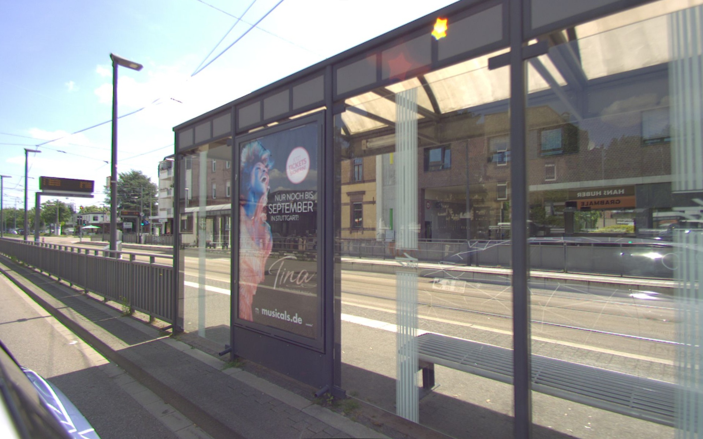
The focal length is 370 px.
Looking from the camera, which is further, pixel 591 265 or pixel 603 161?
pixel 603 161

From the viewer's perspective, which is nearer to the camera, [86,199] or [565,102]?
[565,102]

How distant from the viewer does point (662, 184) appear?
1726 centimetres

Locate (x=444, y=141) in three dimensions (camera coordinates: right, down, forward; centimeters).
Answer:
(110, -84, 408)

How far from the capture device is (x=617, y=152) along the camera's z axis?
18.4m

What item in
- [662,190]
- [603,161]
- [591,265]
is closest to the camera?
[591,265]

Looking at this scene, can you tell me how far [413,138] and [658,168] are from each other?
68.3ft

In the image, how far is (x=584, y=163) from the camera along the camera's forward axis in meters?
19.4

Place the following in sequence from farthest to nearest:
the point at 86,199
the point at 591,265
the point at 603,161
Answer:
the point at 603,161, the point at 86,199, the point at 591,265

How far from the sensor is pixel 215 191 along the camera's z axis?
47.8 meters

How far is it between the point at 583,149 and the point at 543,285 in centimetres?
1316

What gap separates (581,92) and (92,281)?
8488 mm

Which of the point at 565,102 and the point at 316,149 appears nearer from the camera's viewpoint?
the point at 316,149

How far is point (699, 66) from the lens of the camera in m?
1.45

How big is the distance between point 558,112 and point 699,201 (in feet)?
7.17

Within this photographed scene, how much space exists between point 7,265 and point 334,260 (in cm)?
1347

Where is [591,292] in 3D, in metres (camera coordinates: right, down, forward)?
(6.11, 1.80, 9.09)

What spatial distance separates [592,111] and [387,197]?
2139mm

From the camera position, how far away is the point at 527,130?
1.96 m

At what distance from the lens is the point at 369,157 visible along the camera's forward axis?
8.12 ft

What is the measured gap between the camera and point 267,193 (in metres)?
3.34

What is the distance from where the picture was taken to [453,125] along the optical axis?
4.08 metres

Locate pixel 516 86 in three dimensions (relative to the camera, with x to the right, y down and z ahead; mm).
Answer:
(875, -656, 1875)
